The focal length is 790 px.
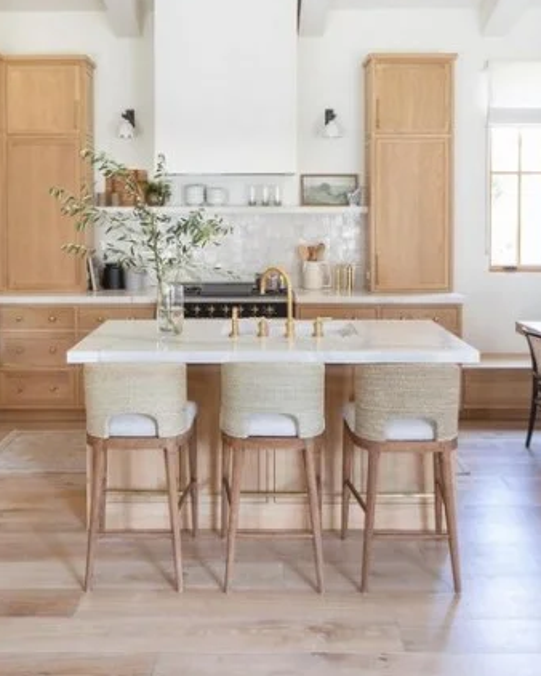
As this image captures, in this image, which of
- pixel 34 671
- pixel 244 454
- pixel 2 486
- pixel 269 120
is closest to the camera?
pixel 34 671

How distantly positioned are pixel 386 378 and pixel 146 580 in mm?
1268

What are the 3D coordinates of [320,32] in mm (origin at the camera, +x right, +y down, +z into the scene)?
(398, -2405, 6098)

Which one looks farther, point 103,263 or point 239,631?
point 103,263

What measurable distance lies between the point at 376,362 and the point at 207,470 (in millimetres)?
994

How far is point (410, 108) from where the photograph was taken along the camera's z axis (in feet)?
19.2

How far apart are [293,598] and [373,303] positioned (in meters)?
2.95

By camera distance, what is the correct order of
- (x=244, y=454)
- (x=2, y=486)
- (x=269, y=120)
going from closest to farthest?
1. (x=244, y=454)
2. (x=2, y=486)
3. (x=269, y=120)

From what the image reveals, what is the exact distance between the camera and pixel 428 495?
12.0ft

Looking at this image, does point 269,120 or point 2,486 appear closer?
point 2,486

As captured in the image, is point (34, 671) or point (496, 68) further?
point (496, 68)

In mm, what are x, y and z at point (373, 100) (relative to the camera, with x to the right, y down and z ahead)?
(775, -1785, 5842)

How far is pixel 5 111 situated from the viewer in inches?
227

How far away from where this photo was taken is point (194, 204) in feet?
19.8

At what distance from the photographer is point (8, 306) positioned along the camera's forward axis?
564cm

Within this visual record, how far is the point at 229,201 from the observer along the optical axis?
615 cm

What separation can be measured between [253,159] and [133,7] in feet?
4.82

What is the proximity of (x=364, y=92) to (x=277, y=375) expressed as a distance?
3.83 metres

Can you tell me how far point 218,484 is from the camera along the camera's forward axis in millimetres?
3702

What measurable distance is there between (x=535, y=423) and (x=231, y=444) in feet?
10.7

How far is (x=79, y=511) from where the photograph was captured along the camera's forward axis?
156 inches

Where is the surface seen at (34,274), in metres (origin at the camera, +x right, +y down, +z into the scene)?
(-1.78, -0.48, 5.88)

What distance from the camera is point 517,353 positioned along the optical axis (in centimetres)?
635
